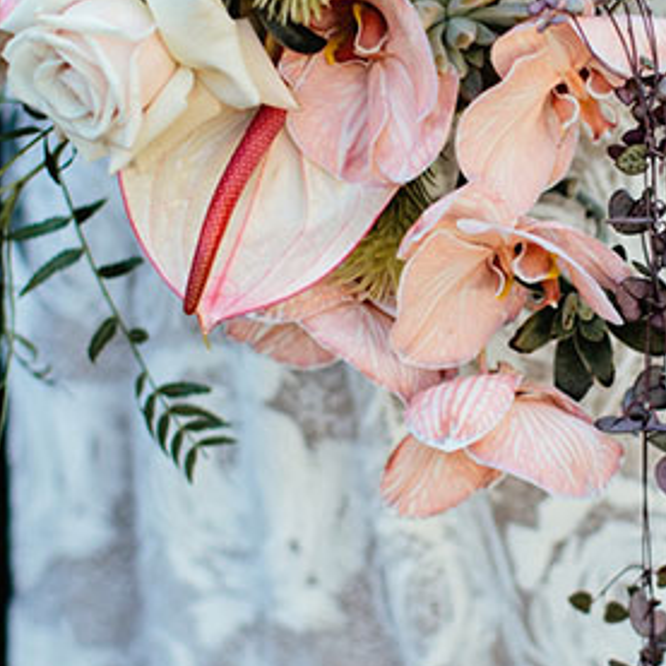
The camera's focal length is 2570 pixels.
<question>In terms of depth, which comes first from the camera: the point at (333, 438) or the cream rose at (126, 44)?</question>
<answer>Checking the point at (333, 438) against the cream rose at (126, 44), the one with less depth is the cream rose at (126, 44).</answer>
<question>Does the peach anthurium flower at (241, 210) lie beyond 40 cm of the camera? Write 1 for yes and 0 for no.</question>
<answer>1</answer>
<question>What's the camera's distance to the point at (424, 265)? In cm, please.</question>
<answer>From the lens, the point at (424, 265) is about 88.8 cm away.</answer>
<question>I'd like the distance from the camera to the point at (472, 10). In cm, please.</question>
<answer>From the look of it, the point at (472, 10) is 90.5 cm from the camera.</answer>
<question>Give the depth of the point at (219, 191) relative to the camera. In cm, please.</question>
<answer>The distance from the camera to the point at (219, 191) comes out to 90.0 cm.</answer>
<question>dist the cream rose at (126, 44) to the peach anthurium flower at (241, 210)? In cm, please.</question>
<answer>The estimated distance from the peach anthurium flower at (241, 210) to the cream rose at (126, 44) is 7.9 cm.</answer>
